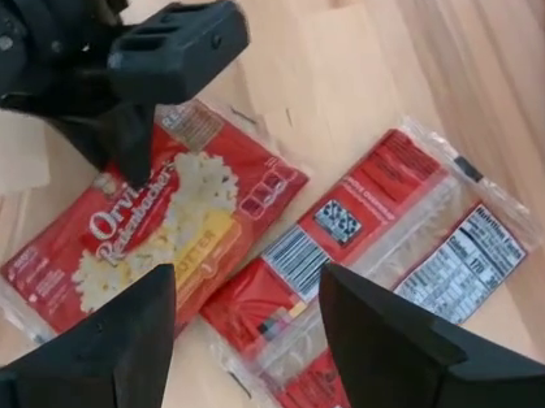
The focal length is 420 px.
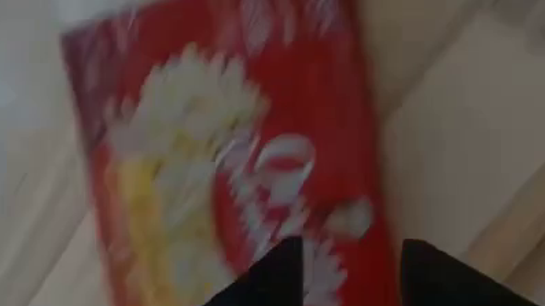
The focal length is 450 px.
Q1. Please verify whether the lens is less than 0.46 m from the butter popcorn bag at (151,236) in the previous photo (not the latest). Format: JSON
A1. {"result": true}

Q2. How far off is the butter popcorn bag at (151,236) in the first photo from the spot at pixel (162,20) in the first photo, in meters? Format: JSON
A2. {"result_m": 0.12}

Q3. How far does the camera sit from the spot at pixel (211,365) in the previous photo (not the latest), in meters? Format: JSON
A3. {"result_m": 0.23}

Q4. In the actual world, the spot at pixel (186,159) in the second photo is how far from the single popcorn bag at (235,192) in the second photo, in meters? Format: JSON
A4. {"result_m": 0.02}

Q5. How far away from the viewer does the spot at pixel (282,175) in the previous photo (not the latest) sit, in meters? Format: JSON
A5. {"result_m": 0.25}

